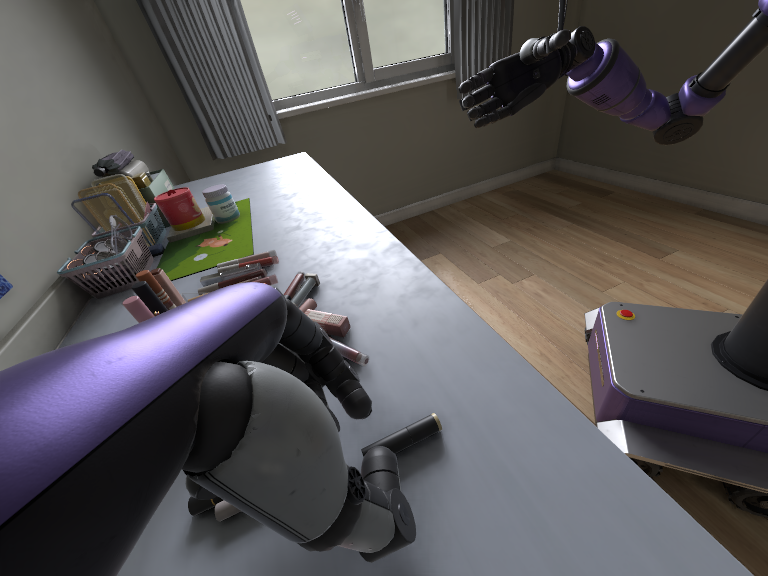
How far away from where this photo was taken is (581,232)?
1869 mm

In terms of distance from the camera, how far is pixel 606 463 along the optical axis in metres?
0.24

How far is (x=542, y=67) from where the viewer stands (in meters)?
0.79

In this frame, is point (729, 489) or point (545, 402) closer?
point (545, 402)

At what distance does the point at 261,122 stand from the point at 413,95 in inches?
38.07

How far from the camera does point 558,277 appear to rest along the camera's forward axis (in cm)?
157.9

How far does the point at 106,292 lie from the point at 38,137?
15.35 inches

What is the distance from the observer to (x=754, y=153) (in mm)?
1596

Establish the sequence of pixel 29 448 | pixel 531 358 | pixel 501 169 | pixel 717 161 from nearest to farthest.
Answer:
pixel 29 448 → pixel 531 358 → pixel 717 161 → pixel 501 169

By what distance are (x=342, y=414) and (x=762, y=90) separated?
2475 mm

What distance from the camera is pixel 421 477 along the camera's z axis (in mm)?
257

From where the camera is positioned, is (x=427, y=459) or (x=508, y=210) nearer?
(x=427, y=459)

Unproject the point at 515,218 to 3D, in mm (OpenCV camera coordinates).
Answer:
(912, -482, 2139)

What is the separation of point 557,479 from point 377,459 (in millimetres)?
144

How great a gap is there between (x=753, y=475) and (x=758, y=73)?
193.3cm

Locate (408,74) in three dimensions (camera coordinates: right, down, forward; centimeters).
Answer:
(15.7, -137.2, 198.3)

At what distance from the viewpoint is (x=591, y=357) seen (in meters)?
1.05

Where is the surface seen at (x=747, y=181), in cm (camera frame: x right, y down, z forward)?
(195.0, -57.1, 165.5)

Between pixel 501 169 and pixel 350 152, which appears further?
pixel 501 169

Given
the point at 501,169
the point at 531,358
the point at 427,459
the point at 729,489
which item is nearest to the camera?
the point at 427,459

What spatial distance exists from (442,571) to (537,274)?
1.63 metres

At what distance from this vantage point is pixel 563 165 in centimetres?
262.5

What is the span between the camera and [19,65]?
26.79 inches
